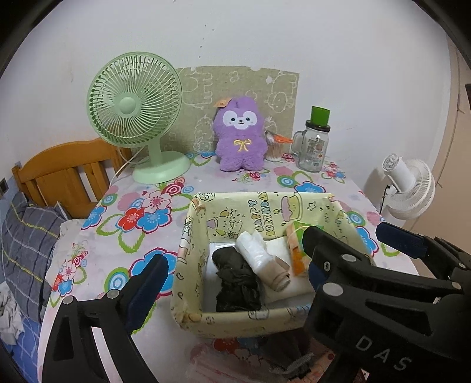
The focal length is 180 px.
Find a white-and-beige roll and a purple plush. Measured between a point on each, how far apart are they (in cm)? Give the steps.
White-and-beige roll: pixel (262, 262), depth ≈ 20.9 cm
Purple plush: pixel (240, 138), depth ≈ 43.7 cm
Gap in the image plane ≈ 23.8 cm
Depth gap = 43.7 - 20.9 = 22.8 cm
Straight-line distance = √(gap in the image plane² + depth gap²) = √(23.8² + 22.8²) = 33.0 cm
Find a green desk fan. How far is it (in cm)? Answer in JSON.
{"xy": [134, 102], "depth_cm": 26.0}
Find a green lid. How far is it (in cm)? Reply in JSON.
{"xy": [320, 117], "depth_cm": 39.6}
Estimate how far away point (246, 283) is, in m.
0.191
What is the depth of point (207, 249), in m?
0.253
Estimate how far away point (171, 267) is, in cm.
24.6
